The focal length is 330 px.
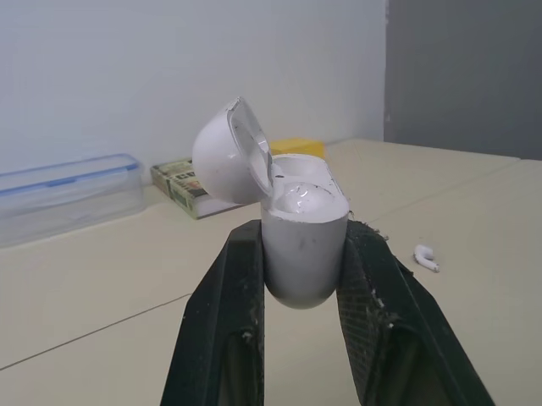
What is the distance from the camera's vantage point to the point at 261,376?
0.208 ft

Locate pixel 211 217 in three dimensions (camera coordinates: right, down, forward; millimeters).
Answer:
(-79, 19, 440)

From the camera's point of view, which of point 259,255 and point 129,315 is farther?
point 129,315

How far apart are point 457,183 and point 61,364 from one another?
1.625 ft

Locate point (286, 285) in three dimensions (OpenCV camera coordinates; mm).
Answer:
(4, 20, 79)

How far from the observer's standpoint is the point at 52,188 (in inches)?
16.83

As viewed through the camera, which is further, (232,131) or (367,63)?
(367,63)

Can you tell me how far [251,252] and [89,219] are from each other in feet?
1.490

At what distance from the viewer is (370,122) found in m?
0.869

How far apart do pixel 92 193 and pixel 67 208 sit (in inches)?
1.46

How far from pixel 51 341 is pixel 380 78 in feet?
2.870

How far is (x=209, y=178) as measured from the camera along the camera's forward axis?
70 mm

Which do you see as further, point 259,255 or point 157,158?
point 157,158

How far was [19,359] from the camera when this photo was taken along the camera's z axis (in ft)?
0.724

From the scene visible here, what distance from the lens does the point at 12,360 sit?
0.722 feet

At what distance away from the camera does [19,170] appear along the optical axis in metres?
0.504

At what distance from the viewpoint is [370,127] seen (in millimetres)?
873

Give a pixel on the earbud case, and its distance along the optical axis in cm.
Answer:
(303, 254), 7.3 cm
